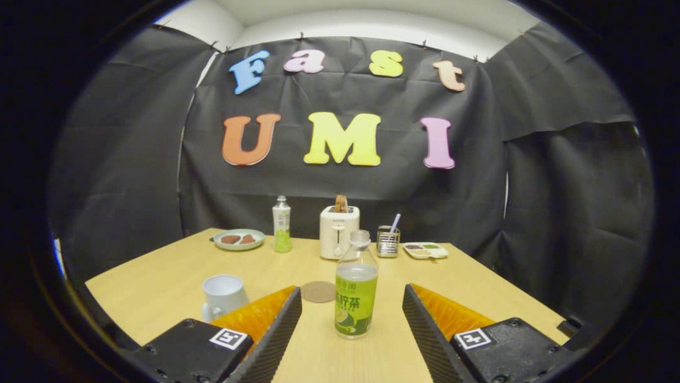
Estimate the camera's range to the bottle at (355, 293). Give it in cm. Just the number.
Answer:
22.6
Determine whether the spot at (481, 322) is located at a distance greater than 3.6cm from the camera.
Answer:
yep
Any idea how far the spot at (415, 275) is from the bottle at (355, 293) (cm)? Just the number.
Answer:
33.2
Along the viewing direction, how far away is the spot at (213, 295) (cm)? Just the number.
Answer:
22.0
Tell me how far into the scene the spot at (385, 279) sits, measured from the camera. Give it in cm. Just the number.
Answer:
47.0
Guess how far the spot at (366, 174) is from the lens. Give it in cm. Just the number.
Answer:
91.0
